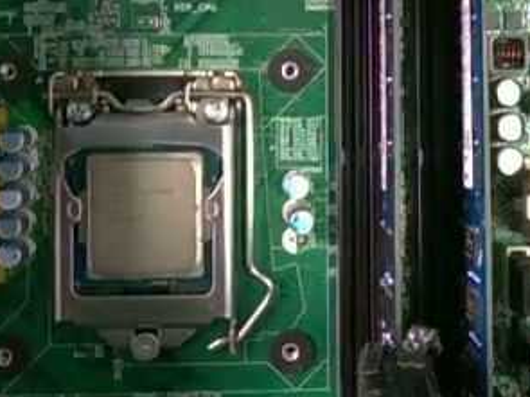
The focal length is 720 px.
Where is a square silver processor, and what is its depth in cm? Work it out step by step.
Pixel: (144, 196)
Opposite edges: (145, 153), (145, 279)
Apparent size = 279 − 153 = 126 px
Actual size ≈ 3.2 cm
Depth = focal length × actual size / apparent size = 720 × 3.2 / 126 = 18.3 cm
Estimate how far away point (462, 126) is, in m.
0.181
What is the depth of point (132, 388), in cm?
18.7
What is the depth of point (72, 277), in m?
0.182
